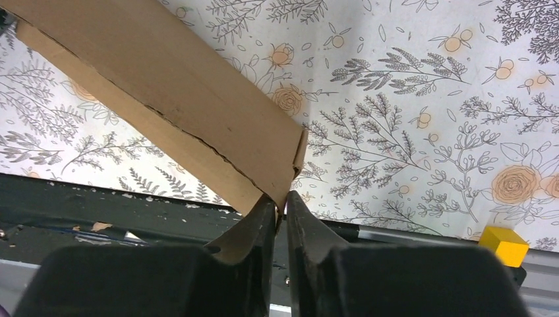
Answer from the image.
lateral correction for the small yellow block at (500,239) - right
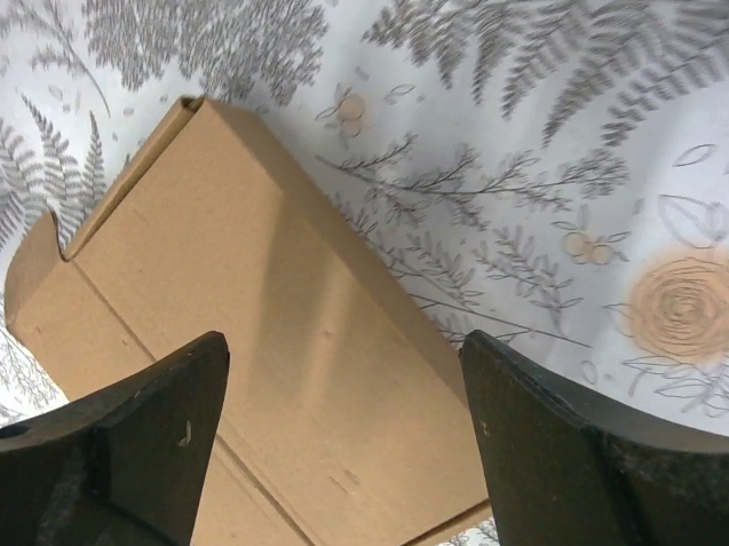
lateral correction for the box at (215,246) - left
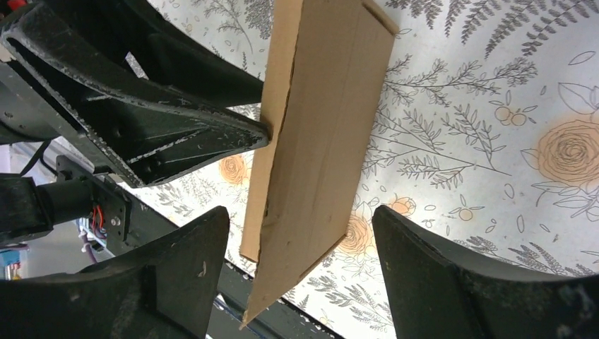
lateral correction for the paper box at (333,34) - right
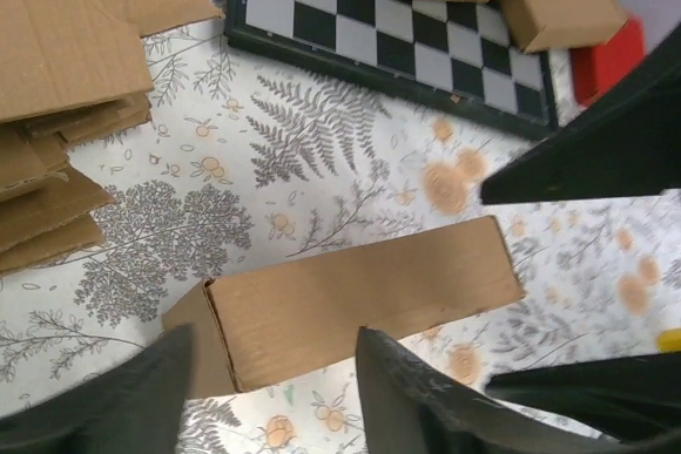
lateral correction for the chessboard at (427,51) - right
